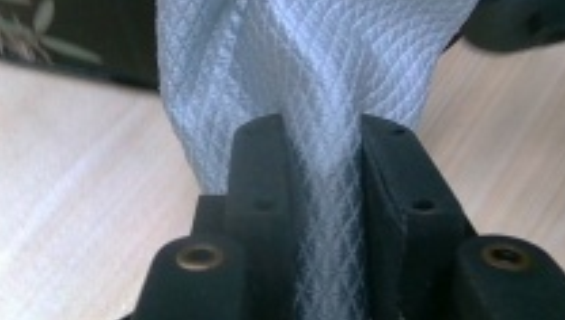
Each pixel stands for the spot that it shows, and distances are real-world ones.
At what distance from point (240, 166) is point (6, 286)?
13.9cm

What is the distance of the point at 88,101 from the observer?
0.209 m

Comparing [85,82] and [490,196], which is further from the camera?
[490,196]

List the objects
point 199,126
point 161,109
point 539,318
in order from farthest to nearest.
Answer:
point 161,109 > point 199,126 > point 539,318

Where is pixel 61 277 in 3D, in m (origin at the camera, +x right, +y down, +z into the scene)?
(-0.073, 0.039, 0.194)

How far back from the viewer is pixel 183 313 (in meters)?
0.062

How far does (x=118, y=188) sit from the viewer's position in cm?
20.4

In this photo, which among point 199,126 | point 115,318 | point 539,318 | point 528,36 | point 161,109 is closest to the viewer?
point 539,318

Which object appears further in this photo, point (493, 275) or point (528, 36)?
point (528, 36)

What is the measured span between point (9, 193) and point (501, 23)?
161 millimetres

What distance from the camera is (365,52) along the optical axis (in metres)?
0.099

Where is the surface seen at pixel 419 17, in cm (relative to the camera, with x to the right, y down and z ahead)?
(2.4, -2.6, 10.5)

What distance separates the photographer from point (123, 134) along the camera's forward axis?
0.209 m

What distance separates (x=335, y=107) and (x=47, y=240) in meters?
0.140

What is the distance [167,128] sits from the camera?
0.213m

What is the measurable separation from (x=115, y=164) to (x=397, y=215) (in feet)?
0.491

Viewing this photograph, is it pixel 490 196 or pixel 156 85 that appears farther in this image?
pixel 490 196

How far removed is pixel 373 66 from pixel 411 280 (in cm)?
4.1

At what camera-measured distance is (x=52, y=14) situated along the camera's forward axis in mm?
174

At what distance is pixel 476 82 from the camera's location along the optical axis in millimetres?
243

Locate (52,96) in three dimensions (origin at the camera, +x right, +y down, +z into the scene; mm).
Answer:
(-82, -23, 208)

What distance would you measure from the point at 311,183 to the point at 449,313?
3.0 centimetres

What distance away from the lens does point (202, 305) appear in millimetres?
63
